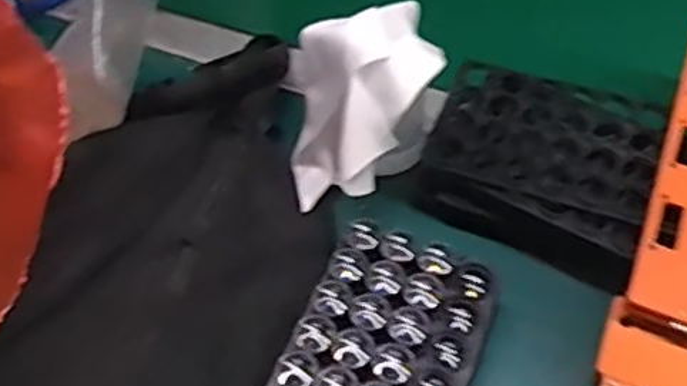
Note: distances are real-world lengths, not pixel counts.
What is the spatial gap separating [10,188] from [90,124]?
0.352ft

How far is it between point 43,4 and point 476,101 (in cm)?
40.5

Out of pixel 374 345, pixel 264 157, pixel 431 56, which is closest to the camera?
pixel 374 345

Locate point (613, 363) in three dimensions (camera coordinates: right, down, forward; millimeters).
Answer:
(149, 93, 461)

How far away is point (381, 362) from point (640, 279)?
0.153m

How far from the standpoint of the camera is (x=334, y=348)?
0.461 metres

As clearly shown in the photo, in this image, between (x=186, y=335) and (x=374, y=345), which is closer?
(x=374, y=345)

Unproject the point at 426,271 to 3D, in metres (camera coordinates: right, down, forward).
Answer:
(0.049, 0.045, 0.487)

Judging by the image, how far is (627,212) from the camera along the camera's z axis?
50.8cm

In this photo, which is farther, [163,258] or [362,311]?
[163,258]

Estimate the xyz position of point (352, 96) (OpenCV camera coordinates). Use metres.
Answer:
(0.006, -0.061, 0.506)

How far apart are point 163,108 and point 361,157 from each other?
177 mm

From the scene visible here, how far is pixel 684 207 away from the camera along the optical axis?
485 mm

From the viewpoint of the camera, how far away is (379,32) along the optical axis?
51.7cm

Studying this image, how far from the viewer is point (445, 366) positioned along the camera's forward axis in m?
0.472

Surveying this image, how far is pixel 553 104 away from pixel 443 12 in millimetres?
565

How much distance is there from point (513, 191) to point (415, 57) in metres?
0.107

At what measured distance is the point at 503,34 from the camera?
1059 millimetres

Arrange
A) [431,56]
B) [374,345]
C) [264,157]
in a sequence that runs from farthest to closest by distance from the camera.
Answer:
[264,157]
[431,56]
[374,345]

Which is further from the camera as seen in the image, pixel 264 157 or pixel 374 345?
pixel 264 157

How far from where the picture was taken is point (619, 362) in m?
0.461

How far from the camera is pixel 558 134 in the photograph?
534mm

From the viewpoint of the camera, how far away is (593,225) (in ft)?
1.669
